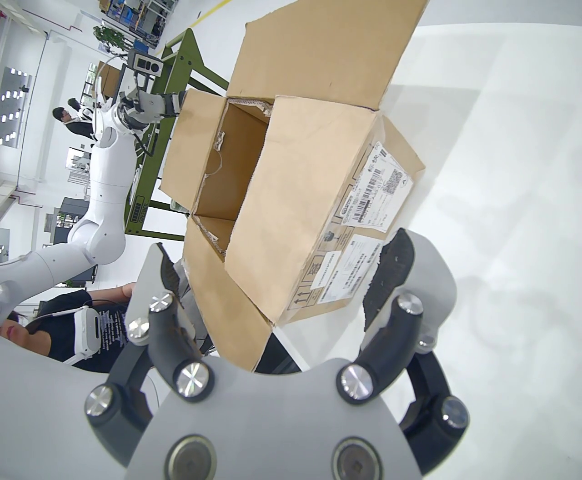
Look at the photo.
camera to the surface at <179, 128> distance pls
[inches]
17.7 in
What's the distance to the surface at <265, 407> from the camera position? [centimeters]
5.3 cm
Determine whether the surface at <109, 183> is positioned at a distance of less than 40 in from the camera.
yes
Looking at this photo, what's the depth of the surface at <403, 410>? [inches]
10.4 in
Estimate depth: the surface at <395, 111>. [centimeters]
32.5 cm
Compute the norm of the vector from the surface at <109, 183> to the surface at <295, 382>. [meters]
0.646 m
